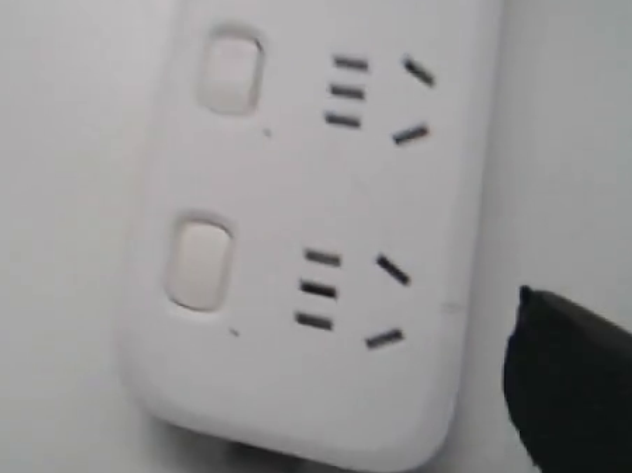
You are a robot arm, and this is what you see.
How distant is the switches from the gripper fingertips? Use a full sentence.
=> The Euclidean distance from the gripper fingertips to the switches is 34 millimetres.
